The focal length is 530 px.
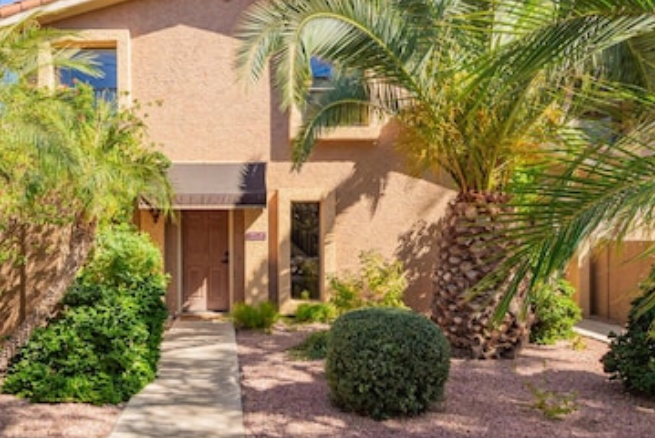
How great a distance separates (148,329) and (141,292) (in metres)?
0.77

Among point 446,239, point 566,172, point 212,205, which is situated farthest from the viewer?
point 212,205

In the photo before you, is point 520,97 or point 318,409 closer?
point 318,409

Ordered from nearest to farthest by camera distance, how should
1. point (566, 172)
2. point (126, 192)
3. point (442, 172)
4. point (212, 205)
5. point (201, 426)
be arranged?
point (566, 172) < point (201, 426) < point (126, 192) < point (212, 205) < point (442, 172)

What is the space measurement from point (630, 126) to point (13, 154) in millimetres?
6816

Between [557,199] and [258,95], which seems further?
[258,95]

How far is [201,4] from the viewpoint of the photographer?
13.1m

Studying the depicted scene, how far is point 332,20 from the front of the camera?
8.39m

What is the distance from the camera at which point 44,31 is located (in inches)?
230

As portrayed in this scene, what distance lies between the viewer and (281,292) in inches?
504

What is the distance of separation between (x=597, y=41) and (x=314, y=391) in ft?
17.2

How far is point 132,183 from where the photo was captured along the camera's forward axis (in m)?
7.48

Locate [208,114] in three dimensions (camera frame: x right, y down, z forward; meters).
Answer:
(-3.00, -2.62, 12.92)

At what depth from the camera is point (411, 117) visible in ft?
31.9

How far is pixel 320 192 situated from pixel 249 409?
23.6ft

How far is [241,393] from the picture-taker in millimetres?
7262

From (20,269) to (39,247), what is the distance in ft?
1.66

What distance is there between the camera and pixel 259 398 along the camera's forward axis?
23.1 ft

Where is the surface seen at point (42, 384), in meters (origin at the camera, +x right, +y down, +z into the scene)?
(-3.76, 2.19, 6.41)

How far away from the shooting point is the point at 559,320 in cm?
1142

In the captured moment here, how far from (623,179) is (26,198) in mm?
6600

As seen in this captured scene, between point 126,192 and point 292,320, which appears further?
point 292,320

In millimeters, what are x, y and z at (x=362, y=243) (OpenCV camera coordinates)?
(766, 615, 13336)
